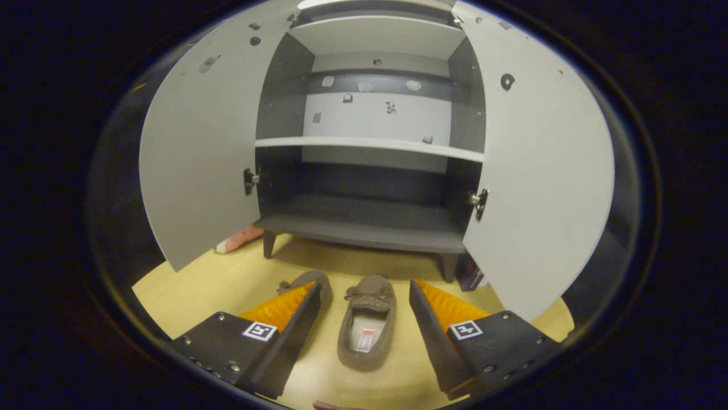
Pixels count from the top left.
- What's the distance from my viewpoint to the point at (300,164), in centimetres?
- roughly 56.0 centimetres
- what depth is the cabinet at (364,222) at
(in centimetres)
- roughly 40.1 centimetres
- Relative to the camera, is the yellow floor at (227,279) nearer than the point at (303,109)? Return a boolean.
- true
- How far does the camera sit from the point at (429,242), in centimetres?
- roughly 32.7 centimetres
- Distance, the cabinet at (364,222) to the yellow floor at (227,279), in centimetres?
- roughly 37.6 centimetres
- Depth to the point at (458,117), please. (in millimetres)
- roughly 412 millimetres
